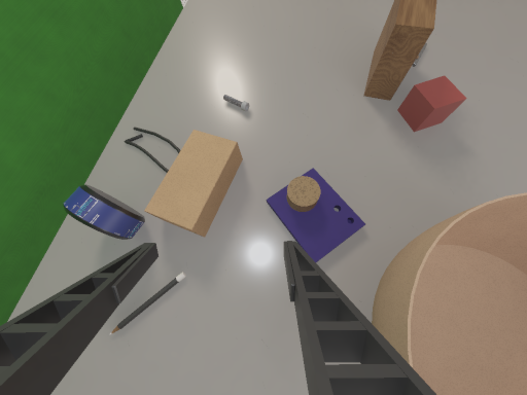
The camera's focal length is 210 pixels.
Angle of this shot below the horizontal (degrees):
68
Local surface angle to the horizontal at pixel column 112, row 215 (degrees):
51
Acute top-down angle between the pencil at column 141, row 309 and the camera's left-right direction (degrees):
39
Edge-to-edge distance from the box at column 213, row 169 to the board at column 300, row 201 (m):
0.063
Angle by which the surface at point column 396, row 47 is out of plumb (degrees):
0
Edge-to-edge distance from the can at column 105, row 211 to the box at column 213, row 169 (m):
0.011
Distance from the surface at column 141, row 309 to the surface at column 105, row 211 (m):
0.129
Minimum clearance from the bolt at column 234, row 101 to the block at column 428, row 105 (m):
0.249
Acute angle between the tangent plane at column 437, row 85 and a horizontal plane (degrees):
0
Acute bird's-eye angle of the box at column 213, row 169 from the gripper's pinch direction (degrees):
68
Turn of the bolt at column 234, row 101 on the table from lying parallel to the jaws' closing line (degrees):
34
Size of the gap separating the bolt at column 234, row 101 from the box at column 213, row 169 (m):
0.089
